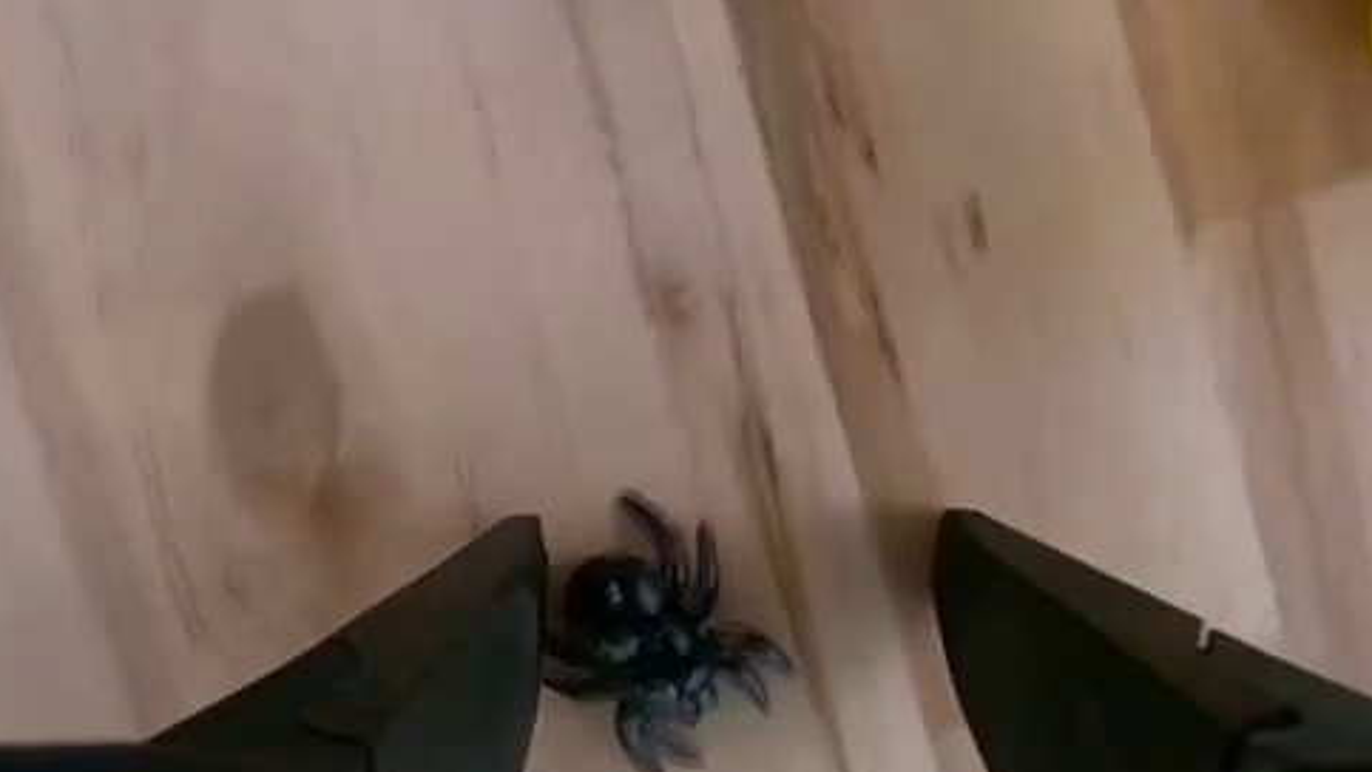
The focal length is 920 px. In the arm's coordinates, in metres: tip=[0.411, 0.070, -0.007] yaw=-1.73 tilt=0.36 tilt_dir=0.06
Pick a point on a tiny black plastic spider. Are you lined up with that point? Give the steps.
Tiny black plastic spider: at (651, 634)
Where the gripper would land: (756, 549)
Gap right in the picture ≈ -0.012 m
Gap up in the picture ≈ -0.010 m
Picture right, in the arm's axes = (cos(yaw), sin(yaw)) = (cos(-1.73), sin(-1.73)) = (-0.159, -0.987)
Picture up, in the arm's axes = (-sin(yaw), cos(yaw)) = (0.987, -0.159)
Move = gap right × picture right + gap up × picture up = -0.012 × (-0.159, -0.987) + (-0.010) × (0.987, -0.159) = (-0.008, 0.013) m
Goal = tip + move = (0.411, 0.070) + (-0.008, 0.013) = (0.403, 0.083) m
Length of the move = √((-0.008)² + 0.013²) = 0.015 m
Lined up (within 0.02 m)? 0.015 < 0.02, so yes
